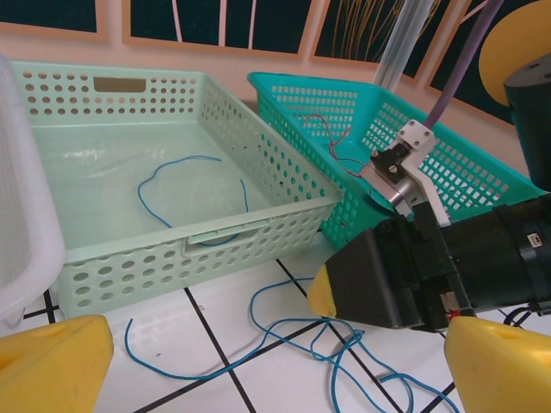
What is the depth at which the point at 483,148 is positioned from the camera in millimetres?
679

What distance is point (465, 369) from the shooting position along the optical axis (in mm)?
86

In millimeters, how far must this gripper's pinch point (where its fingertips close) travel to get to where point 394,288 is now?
123

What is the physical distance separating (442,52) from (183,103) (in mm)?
557

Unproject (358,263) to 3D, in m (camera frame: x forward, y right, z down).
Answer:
(0.207, 0.051, 0.034)

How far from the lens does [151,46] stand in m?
0.497

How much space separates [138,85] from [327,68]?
0.404 meters

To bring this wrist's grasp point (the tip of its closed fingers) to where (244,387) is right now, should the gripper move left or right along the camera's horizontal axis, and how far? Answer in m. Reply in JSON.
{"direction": "left", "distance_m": 0.023}

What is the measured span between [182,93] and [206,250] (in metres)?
0.331

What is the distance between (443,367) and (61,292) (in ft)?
1.015

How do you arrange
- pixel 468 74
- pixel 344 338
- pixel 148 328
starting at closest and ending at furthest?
pixel 148 328 < pixel 344 338 < pixel 468 74

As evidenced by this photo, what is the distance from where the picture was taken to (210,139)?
516 mm

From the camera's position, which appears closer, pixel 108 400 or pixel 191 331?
pixel 108 400

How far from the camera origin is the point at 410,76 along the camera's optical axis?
0.779 m

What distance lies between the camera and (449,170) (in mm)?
473

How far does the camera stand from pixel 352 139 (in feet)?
2.011

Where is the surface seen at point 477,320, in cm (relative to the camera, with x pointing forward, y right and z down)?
(8.5, 5.2, 2.8)

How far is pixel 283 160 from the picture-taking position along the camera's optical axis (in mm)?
389

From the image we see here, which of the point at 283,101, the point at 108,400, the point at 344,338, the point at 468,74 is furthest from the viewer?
the point at 468,74

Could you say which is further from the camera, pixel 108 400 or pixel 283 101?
pixel 283 101

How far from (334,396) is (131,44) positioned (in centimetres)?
50.3

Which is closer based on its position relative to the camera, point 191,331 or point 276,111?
point 191,331

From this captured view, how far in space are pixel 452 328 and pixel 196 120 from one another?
20.33 inches

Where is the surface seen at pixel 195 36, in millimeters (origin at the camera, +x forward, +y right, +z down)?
(523, -121, -266)

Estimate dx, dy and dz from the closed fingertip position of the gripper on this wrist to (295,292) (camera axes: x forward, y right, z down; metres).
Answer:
(0.231, 0.019, 0.045)

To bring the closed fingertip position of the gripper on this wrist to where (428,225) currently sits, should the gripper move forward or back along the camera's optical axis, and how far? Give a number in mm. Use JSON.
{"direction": "forward", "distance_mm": 93}

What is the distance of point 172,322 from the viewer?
268 millimetres
